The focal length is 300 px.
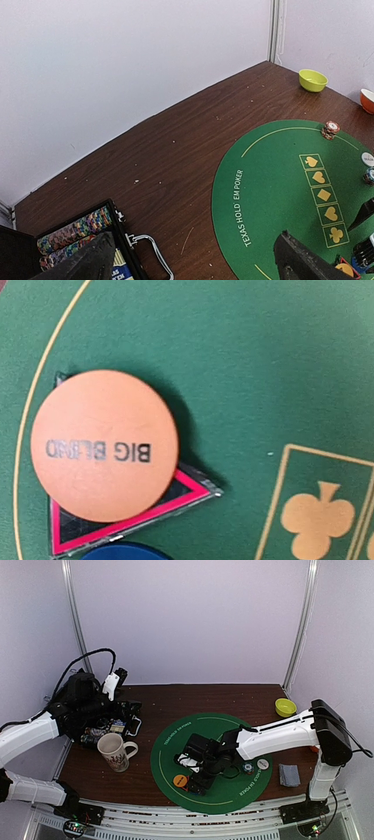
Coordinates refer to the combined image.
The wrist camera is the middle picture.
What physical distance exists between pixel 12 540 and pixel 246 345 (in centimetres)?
12.0

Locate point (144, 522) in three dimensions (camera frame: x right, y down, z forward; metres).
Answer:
(-0.014, 0.033, 0.092)

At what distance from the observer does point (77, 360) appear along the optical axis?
0.101m

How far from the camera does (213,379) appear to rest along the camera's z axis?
4.01 inches

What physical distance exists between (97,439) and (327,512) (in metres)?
0.088

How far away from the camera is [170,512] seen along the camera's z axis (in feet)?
0.303

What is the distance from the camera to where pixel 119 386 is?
0.088 meters

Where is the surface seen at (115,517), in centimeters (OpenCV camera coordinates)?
(-2.3, 3.0, 8.8)

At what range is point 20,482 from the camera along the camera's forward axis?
101 millimetres

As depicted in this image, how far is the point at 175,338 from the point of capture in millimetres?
102

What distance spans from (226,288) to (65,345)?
63 millimetres

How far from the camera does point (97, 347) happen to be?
3.99 inches

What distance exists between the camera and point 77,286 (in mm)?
101
